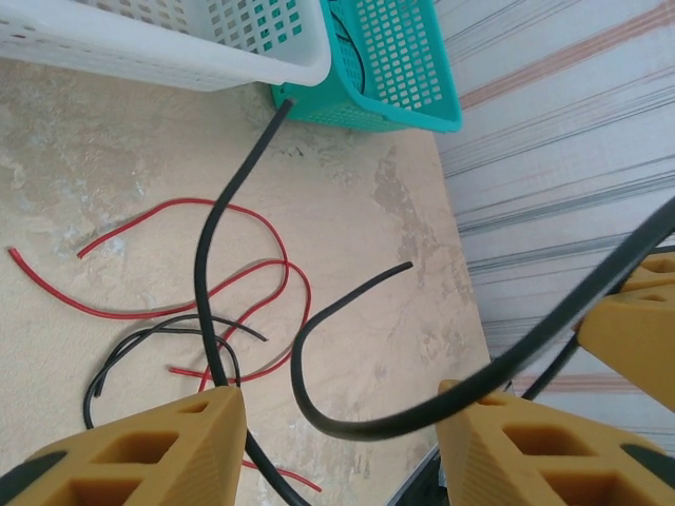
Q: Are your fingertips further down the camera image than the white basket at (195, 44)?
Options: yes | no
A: yes
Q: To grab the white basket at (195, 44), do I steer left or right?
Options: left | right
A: left
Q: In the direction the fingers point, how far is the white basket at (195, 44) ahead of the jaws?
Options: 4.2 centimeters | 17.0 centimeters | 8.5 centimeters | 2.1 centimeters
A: 17.0 centimeters
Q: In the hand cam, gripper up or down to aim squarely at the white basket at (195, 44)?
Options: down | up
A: up
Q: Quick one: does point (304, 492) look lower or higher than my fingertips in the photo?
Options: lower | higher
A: lower
